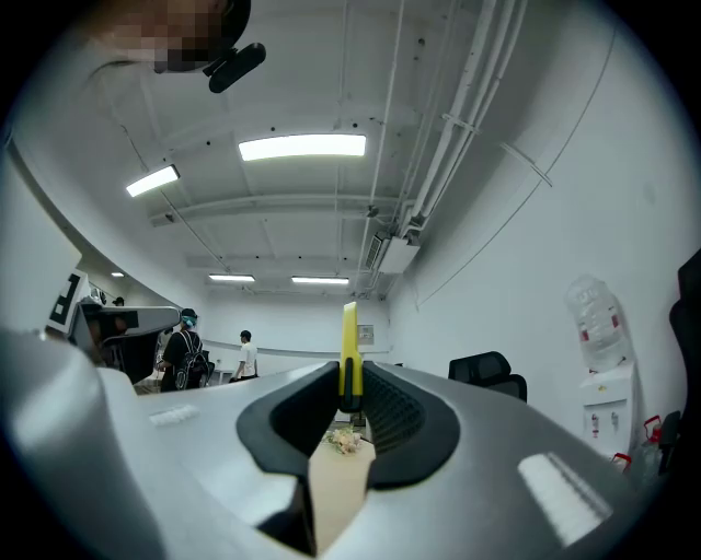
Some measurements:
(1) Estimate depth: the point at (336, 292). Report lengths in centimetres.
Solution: around 495.1 centimetres
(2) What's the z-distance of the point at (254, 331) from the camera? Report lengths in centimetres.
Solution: around 428.2 centimetres
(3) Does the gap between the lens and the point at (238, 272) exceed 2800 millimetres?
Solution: yes
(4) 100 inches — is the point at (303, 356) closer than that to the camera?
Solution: no
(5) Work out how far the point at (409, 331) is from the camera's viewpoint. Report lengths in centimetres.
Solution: around 336.8 centimetres
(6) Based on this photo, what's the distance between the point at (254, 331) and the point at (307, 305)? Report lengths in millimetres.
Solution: around 1739 millimetres
